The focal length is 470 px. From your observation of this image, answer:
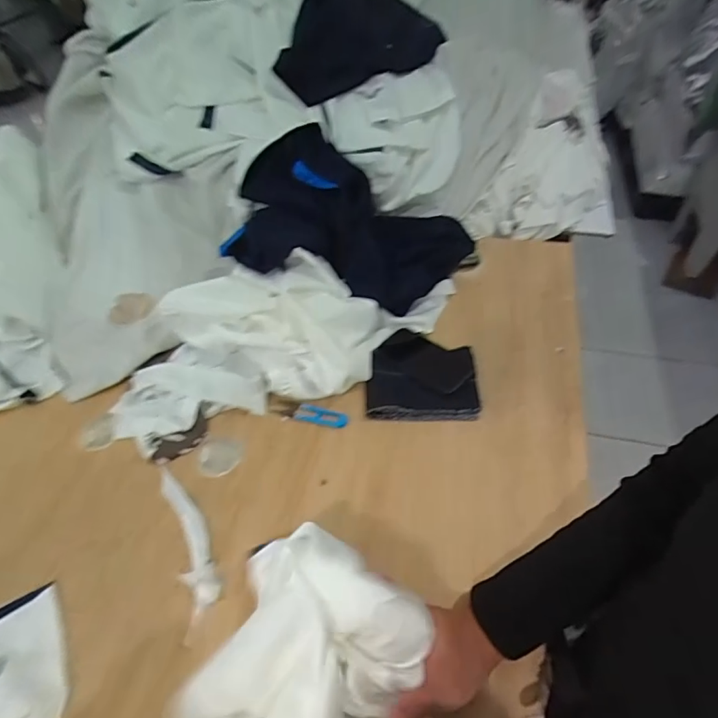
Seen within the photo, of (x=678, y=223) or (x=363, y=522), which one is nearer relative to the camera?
(x=363, y=522)

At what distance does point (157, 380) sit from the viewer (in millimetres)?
738

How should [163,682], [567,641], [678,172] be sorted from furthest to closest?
[678,172], [163,682], [567,641]

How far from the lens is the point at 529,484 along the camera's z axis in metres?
0.612

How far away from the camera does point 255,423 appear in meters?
0.712

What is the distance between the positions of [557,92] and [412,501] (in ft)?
3.372

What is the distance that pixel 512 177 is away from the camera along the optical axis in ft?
3.136

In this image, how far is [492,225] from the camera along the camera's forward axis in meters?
0.971

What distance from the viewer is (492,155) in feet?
3.114

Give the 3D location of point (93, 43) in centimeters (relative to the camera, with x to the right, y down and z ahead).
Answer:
(-51.8, -61.5, 91.5)

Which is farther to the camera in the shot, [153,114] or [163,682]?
[153,114]

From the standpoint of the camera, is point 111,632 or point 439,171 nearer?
point 111,632

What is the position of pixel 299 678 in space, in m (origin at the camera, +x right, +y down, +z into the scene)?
(-0.051, 0.272, 0.400)

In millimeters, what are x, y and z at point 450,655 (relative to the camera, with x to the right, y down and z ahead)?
(84, 272, 431)

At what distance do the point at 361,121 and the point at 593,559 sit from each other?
2.388ft

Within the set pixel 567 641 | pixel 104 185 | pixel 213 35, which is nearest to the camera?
pixel 567 641

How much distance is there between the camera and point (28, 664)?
1.633 feet

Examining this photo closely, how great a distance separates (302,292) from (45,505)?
479mm

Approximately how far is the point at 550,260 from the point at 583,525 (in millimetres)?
606

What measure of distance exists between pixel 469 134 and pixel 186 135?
0.538 m

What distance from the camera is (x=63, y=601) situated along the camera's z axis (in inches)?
21.58

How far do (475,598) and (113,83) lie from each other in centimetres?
96.1

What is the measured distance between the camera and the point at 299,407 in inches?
28.33
